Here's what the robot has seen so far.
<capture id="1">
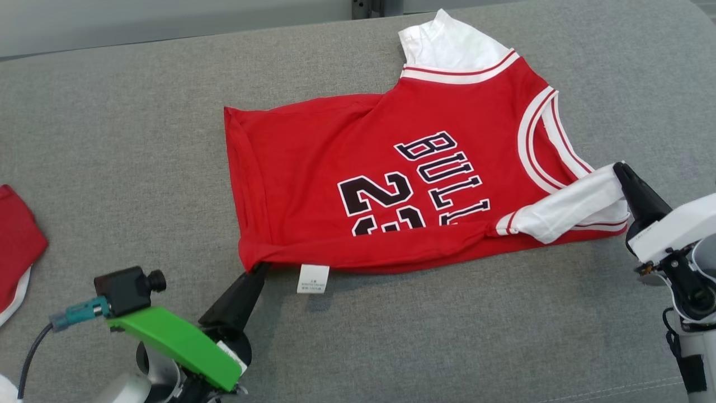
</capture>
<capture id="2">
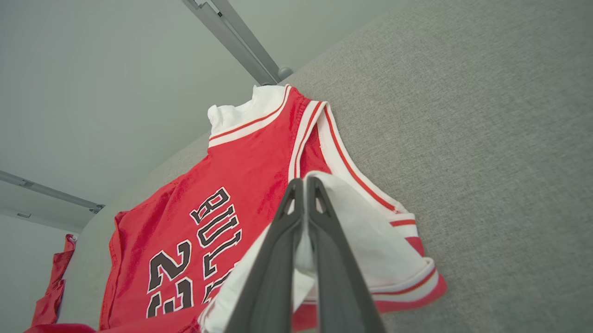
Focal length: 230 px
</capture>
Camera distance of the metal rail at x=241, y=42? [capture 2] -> about 0.570 meters
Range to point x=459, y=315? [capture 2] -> about 0.123 meters
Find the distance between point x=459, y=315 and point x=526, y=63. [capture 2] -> about 0.196 meters
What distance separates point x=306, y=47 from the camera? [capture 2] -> about 0.602 meters
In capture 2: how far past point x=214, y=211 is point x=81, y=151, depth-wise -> about 0.498 meters
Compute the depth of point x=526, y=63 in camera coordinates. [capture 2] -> about 0.171 meters
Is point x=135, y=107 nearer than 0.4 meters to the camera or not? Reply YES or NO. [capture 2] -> NO
